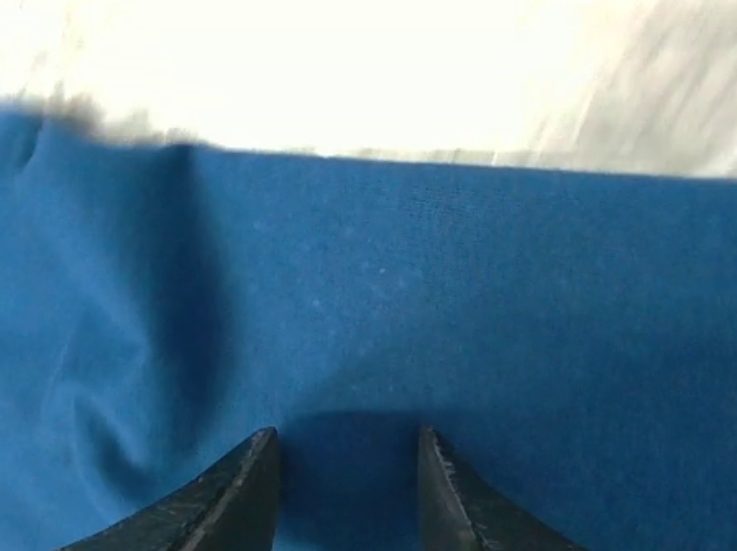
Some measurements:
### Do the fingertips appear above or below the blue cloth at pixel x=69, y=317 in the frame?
below

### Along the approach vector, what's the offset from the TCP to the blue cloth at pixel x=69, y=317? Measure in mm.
38 millimetres

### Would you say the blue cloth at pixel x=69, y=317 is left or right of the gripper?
left

